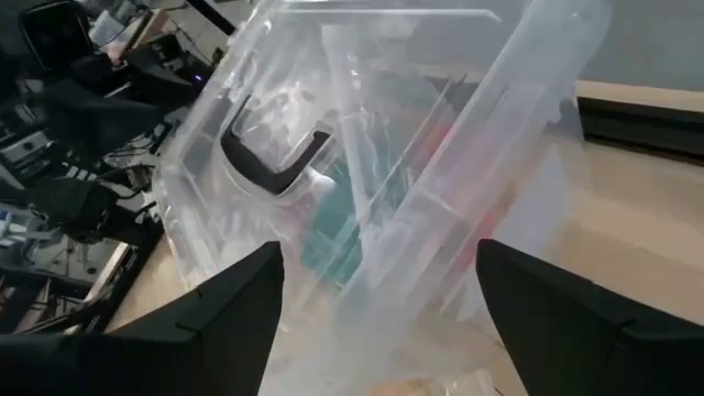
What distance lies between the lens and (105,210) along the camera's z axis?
569mm

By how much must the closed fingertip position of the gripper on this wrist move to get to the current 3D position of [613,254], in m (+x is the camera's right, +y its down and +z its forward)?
(0.138, 0.015, 0.091)

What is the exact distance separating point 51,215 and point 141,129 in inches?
15.03

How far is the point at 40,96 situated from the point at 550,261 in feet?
1.216

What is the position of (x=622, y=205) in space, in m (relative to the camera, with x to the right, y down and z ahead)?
(0.158, 0.005, 0.207)

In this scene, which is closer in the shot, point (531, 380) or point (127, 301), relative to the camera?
point (531, 380)

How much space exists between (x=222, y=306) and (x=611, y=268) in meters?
0.217

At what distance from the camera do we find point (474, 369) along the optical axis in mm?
223

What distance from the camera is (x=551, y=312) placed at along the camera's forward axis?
73mm

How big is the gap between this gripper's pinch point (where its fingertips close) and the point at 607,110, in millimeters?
208

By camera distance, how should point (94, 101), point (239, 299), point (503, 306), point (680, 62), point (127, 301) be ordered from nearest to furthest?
1. point (239, 299)
2. point (503, 306)
3. point (680, 62)
4. point (94, 101)
5. point (127, 301)

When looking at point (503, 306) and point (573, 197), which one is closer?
point (503, 306)

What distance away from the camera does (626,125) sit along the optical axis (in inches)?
8.53

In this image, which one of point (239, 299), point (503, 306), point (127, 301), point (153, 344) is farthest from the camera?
point (127, 301)

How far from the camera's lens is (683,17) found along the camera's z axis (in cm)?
23.2

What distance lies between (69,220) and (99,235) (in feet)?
0.180

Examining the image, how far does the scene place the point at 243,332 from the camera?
0.232ft

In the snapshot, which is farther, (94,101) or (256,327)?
(94,101)

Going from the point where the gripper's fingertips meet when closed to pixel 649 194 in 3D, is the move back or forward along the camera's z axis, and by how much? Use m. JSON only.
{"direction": "forward", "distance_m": 0.091}

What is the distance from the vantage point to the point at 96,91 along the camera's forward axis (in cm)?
29.6

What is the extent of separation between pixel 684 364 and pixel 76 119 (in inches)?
13.24

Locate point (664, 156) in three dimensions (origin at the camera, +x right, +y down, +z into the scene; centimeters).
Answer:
(17.9, -2.3, 20.1)

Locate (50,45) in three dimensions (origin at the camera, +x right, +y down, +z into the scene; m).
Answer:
(-0.237, -0.118, 0.277)

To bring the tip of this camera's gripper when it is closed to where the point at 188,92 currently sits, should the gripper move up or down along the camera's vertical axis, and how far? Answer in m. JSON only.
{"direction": "up", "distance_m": 0.105}

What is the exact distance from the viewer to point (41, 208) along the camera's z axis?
509 mm

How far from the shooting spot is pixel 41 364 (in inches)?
1.35
